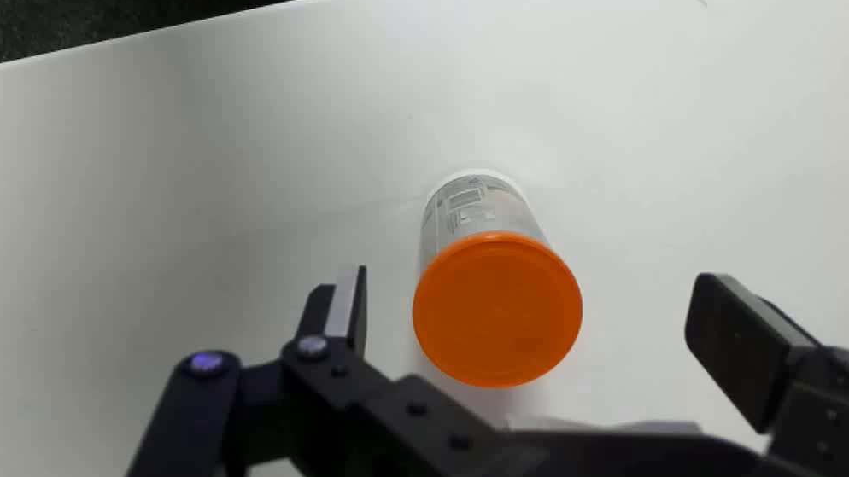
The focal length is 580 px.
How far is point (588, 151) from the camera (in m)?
0.368
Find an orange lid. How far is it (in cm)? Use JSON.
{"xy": [496, 313], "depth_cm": 26.9}
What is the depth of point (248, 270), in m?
0.414
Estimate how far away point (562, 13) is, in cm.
34.3
